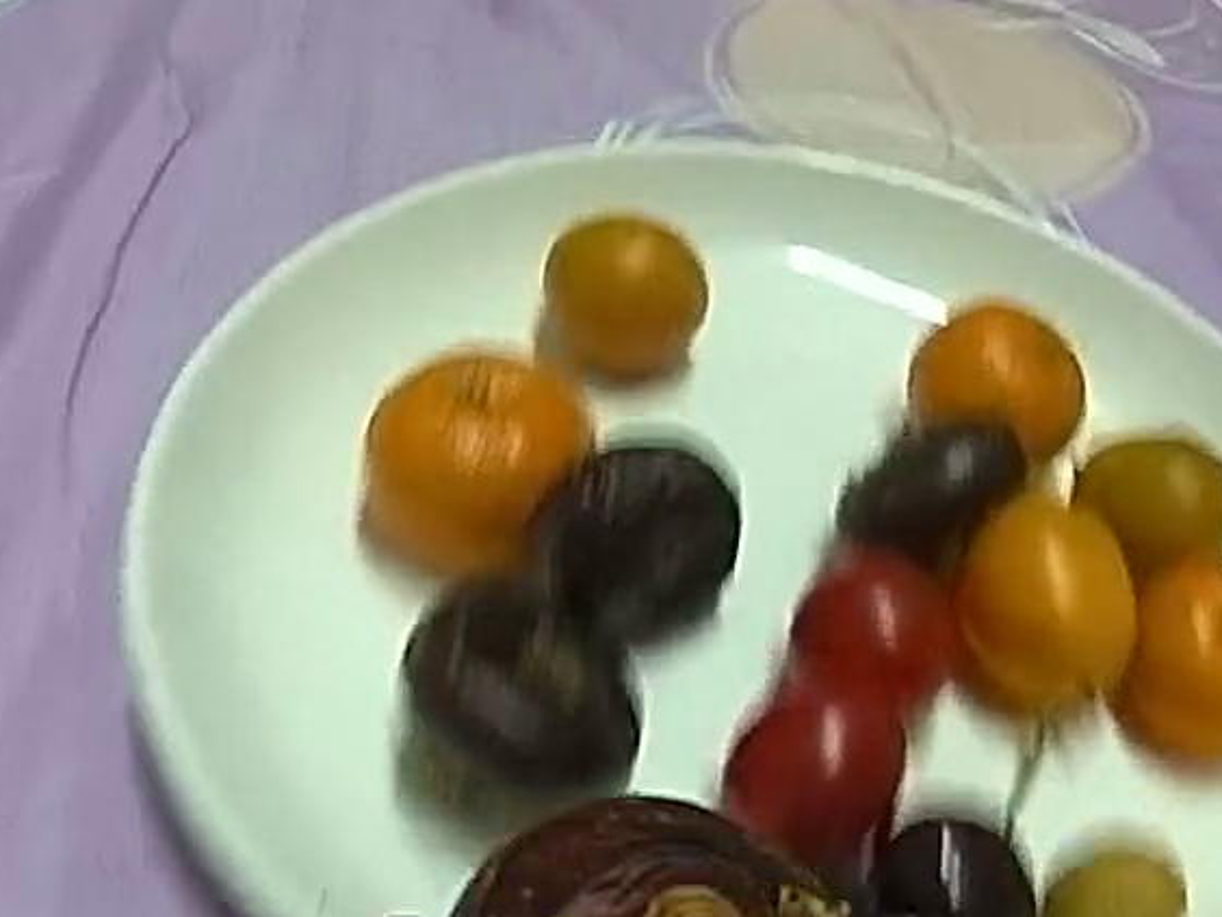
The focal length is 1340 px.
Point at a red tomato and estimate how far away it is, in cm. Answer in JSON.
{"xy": [878, 621], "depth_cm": 23.1}
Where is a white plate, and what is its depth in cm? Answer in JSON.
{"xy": [265, 621], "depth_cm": 23.7}
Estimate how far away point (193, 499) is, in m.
0.24
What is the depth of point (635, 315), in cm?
28.6
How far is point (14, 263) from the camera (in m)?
0.32
